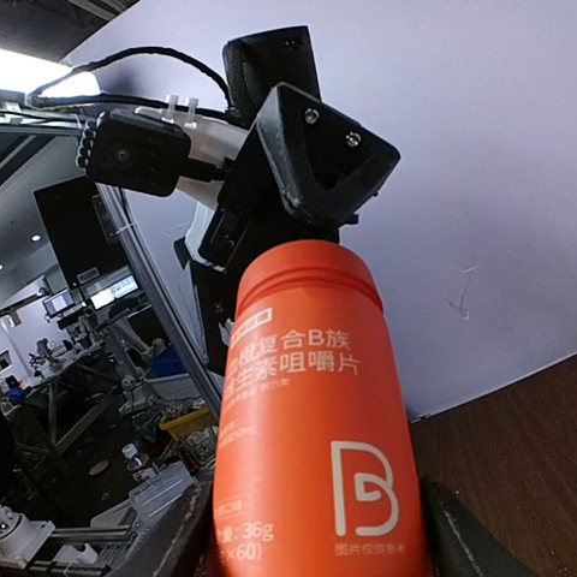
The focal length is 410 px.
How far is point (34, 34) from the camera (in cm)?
193.1
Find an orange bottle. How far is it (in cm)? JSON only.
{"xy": [317, 498], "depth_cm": 7.1}
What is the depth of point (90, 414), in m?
3.402
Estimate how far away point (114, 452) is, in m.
2.956
